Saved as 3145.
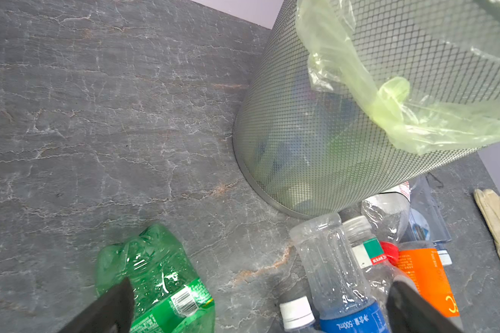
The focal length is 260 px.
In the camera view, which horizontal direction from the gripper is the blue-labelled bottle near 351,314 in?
right
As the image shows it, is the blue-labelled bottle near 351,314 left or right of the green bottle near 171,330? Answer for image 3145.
right
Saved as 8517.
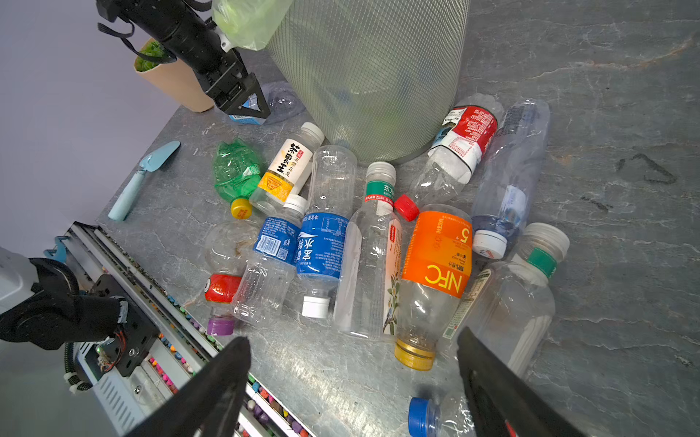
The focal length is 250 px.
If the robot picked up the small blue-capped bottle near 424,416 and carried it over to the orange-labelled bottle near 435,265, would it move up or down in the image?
up
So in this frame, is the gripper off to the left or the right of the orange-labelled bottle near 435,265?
left
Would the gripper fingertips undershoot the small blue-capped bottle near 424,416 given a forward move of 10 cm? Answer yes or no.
No.
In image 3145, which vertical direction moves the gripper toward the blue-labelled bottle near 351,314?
down
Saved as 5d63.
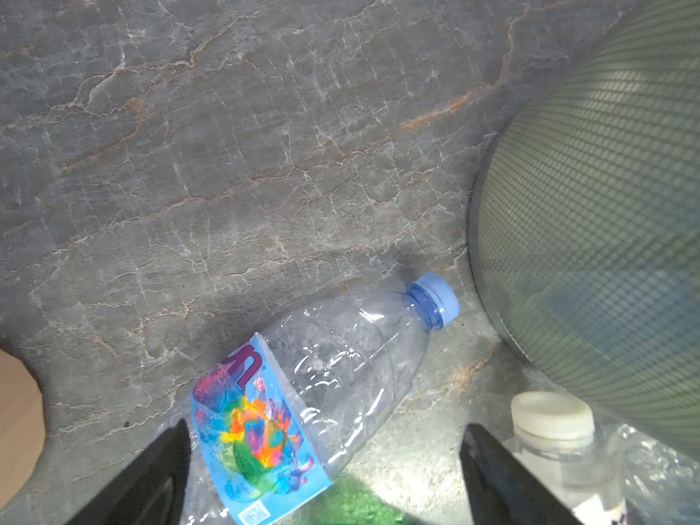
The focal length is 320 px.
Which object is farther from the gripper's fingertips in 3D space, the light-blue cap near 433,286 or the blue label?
light-blue cap
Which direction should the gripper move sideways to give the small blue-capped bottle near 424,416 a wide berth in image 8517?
left
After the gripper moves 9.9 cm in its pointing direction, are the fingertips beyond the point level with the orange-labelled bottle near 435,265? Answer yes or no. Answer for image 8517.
No.
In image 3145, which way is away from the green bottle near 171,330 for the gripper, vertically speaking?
up
